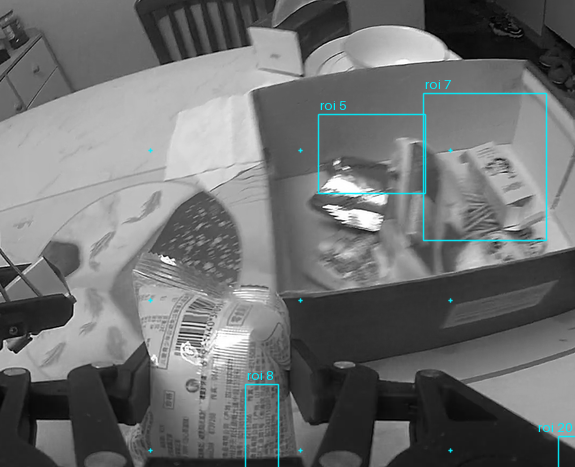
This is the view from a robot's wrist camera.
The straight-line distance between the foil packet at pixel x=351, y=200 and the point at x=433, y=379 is 0.24 m.
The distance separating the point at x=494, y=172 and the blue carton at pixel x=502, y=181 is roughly 0.01 m.
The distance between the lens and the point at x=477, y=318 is 0.24 m.
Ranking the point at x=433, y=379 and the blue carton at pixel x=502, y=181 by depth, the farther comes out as the blue carton at pixel x=502, y=181.
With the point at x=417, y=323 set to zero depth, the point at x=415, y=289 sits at -0.04 m.
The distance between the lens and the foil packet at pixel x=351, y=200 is 0.32 m.
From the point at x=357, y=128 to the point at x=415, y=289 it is 0.22 m.
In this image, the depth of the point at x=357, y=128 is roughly 0.37 m.
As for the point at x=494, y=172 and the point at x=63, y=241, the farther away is the point at x=63, y=241.
